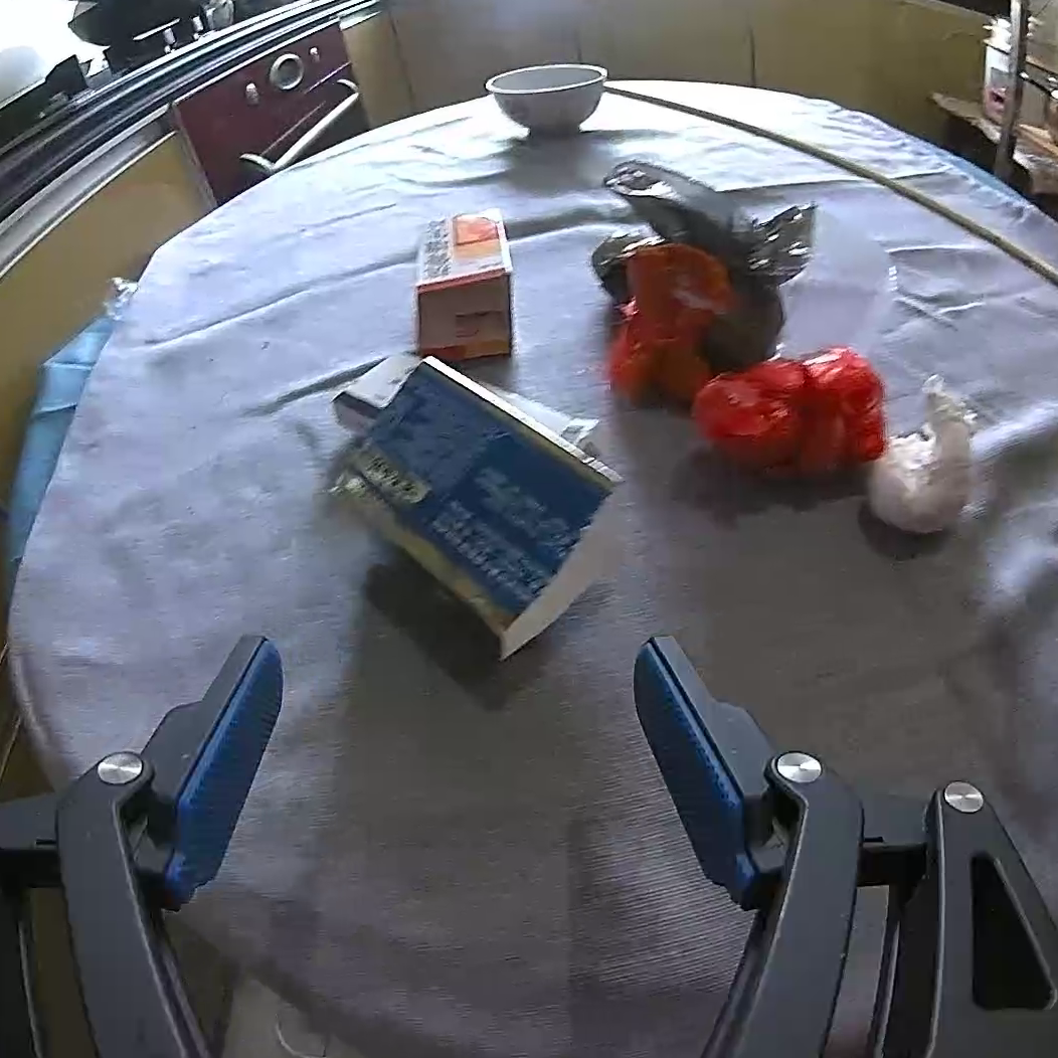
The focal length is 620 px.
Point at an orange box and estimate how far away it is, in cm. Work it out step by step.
Position in the image: (463, 284)
Opposite edges: (413, 288), (513, 286)
Apparent size = √((513 − 413)² + (288 − 286)²) = 100 px
True size ≈ 4.8 cm
Depth = focal length × true size ÷ apparent size = 620 × 4.8 ÷ 100 = 29.8 cm
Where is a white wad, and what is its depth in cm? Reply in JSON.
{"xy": [923, 480], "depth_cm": 17.9}
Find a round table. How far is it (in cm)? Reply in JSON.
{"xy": [657, 852], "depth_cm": 15.4}
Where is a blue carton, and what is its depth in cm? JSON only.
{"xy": [481, 505], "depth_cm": 19.0}
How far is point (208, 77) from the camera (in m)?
0.574
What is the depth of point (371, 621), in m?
0.228
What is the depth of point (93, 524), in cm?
29.3
